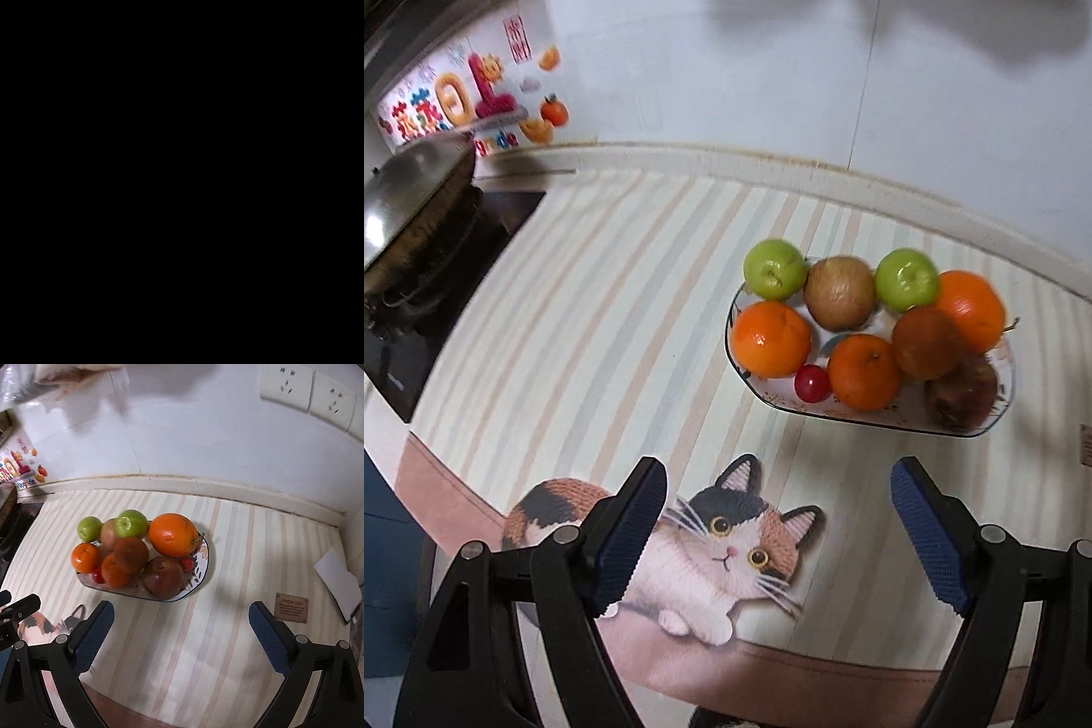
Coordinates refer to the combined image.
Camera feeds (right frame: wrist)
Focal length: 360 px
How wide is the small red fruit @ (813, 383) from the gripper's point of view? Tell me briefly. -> Just about 2.8 centimetres.
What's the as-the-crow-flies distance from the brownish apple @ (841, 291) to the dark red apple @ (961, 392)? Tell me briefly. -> About 12.7 centimetres, straight-line.
